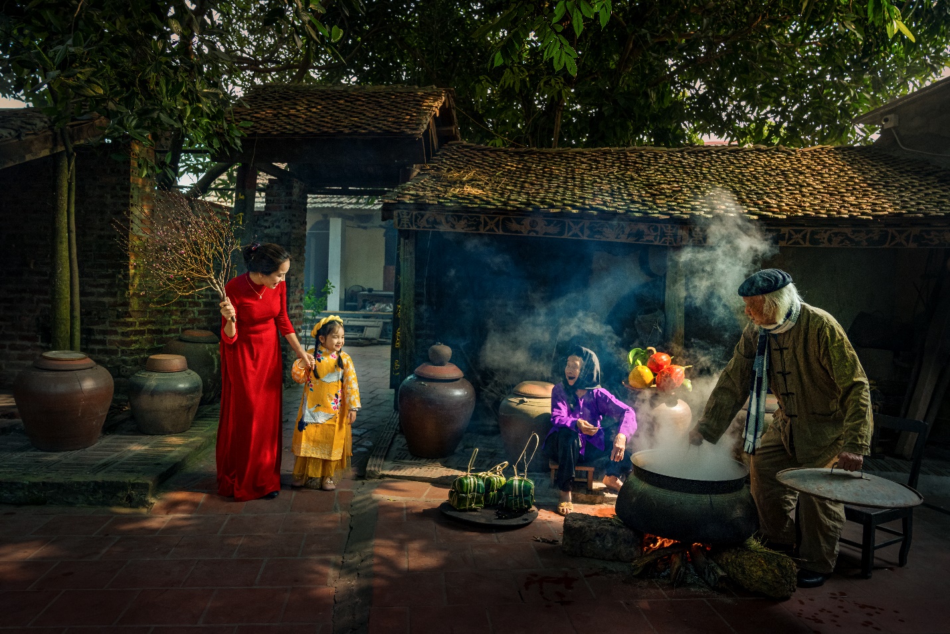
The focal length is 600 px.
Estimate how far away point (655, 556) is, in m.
4.21
